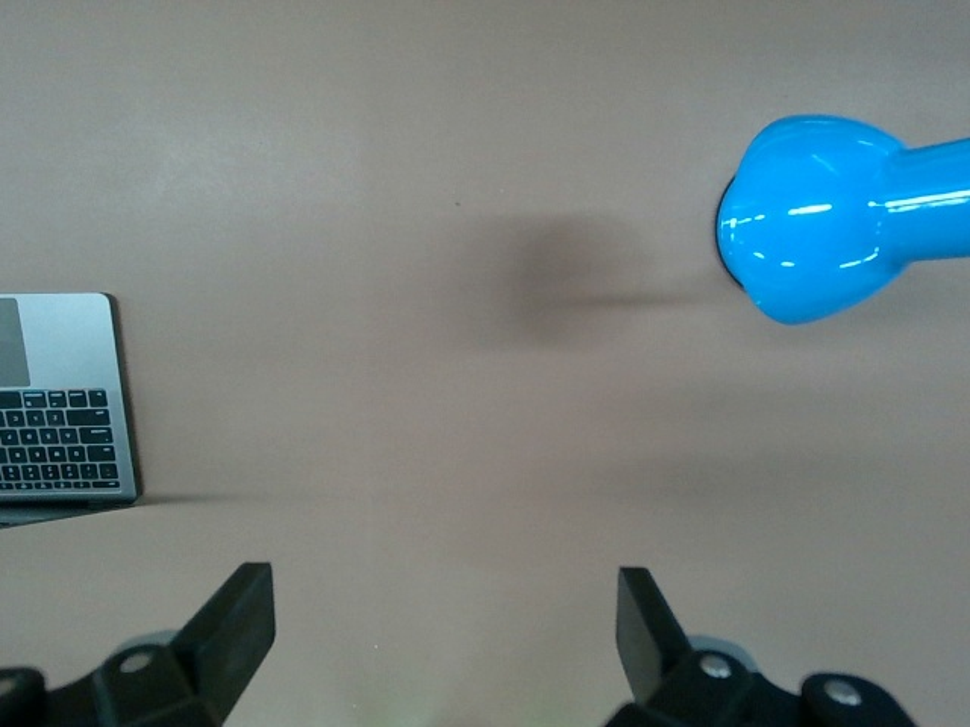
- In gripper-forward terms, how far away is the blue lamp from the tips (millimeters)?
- 138 mm
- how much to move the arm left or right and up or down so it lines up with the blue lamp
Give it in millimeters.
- right: 181 mm / up: 124 mm
